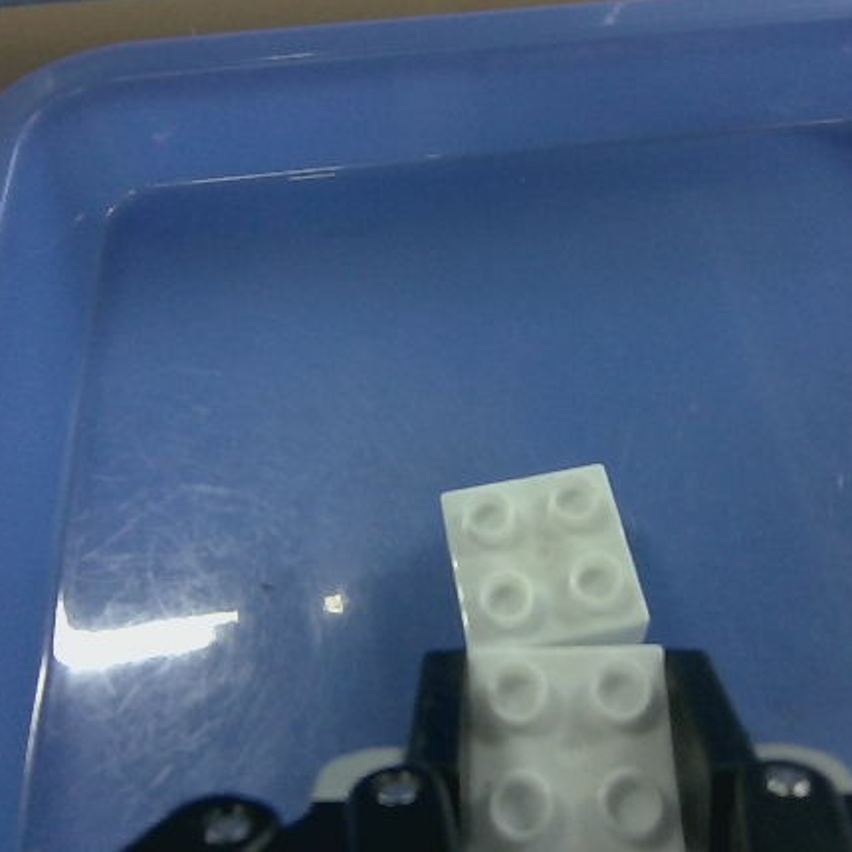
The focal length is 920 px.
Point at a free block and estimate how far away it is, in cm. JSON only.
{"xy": [543, 551], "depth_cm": 16.6}
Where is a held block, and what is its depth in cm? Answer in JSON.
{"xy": [565, 751], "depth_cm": 14.0}
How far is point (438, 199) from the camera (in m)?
0.246
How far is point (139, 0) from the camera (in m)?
0.303
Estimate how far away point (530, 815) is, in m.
0.134
